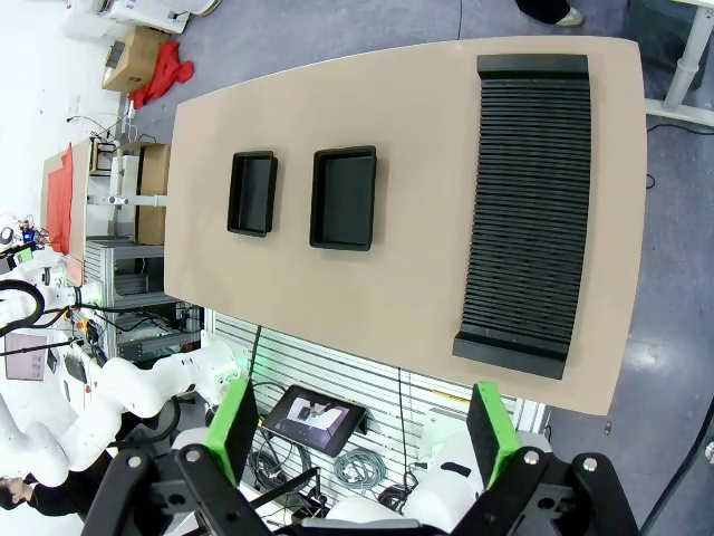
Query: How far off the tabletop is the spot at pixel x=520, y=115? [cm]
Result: 2.2 centimeters.
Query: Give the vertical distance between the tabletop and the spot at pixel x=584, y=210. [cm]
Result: 2.1 centimeters.
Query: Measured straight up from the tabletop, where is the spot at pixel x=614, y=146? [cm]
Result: 0.0 centimeters.
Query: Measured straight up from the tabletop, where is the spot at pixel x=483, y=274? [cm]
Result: 2.2 centimeters.
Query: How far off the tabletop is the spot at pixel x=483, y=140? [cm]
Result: 2.1 centimeters.
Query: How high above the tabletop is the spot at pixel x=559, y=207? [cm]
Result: 2.2 centimeters.
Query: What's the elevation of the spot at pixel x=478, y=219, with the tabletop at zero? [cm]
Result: 2.1 centimeters.
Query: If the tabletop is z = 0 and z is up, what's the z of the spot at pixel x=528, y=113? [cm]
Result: 2.3 centimeters.
